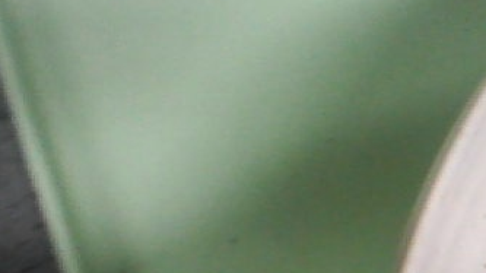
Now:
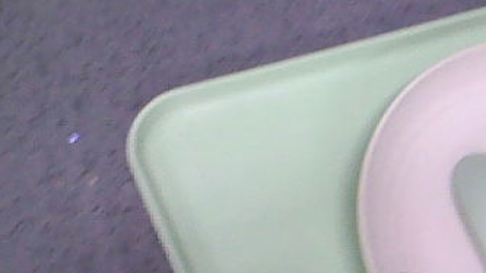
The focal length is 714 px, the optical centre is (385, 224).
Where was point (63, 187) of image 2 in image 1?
out of view
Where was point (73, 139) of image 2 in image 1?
out of view
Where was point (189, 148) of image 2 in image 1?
out of view
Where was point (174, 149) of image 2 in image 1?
out of view
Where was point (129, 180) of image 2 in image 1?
out of view
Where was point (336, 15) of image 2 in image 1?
out of view
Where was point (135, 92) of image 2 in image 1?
out of view
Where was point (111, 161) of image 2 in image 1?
out of view
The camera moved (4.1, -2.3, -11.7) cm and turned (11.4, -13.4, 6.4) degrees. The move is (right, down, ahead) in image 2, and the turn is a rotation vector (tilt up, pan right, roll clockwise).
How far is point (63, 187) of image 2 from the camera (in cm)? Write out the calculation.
In image 1: out of view, so can't triangulate
Depth by eye ≈ 33.3 cm
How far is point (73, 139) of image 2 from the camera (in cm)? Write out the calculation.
In image 1: out of view, so can't triangulate
Depth by eye ≈ 34.3 cm
